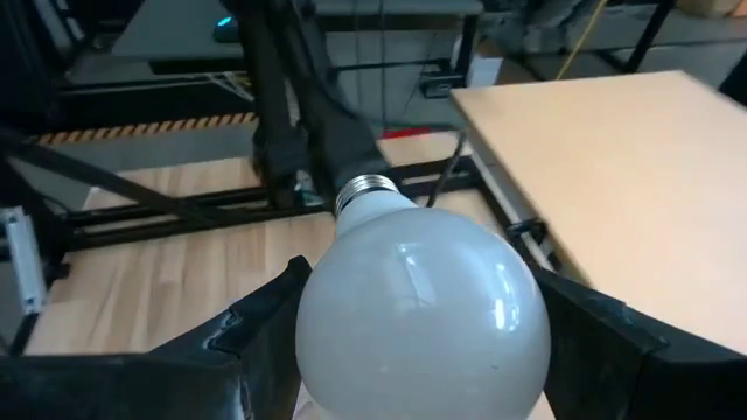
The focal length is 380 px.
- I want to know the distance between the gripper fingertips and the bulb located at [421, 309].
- 3.6 cm
